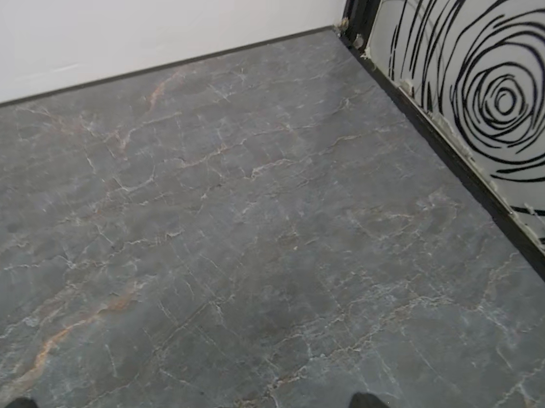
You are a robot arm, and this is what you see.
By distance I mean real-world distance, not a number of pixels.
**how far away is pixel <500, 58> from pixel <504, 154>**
7.6 cm

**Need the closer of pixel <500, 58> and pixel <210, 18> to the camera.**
pixel <500, 58>

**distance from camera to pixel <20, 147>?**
30.2 cm

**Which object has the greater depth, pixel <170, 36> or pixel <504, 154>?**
pixel <170, 36>

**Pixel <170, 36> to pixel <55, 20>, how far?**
13.6 cm

